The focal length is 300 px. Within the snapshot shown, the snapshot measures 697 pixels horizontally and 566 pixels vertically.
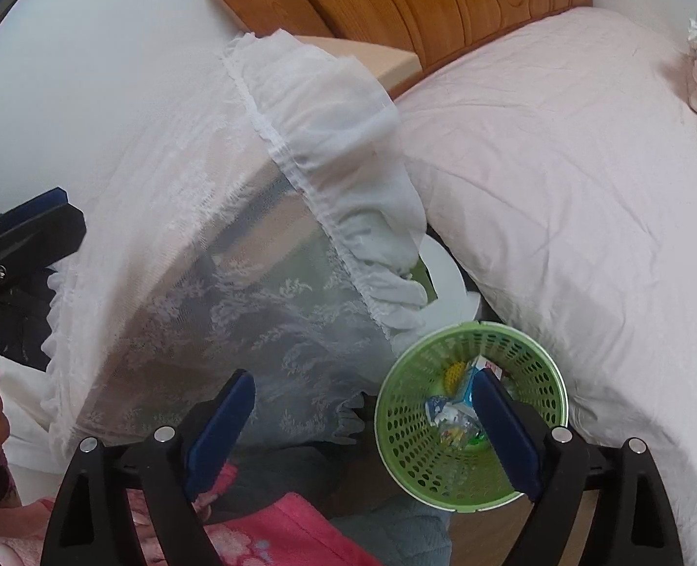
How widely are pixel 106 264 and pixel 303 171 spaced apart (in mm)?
319

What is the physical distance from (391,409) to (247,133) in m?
0.380

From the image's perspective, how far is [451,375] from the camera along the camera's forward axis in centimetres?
56.0

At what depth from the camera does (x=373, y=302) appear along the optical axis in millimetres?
333

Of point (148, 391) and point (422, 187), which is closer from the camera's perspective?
point (148, 391)

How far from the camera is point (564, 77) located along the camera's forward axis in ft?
1.520

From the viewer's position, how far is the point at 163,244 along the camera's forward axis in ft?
0.767

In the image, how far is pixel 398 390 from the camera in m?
0.404

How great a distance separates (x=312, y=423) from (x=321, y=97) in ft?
1.937

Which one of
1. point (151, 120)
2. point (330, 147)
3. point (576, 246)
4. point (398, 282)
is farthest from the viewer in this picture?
point (151, 120)

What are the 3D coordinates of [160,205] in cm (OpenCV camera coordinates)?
(-20.3, -8.5, 27.1)

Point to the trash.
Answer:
(453,415)

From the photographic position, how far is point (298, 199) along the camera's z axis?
0.222m

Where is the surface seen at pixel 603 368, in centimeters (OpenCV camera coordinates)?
(36.6, 12.1, 30.4)

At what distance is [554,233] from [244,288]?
1.440ft

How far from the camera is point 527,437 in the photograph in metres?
0.066

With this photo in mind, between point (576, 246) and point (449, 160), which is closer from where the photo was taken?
point (576, 246)

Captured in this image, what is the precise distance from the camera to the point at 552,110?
0.450 meters
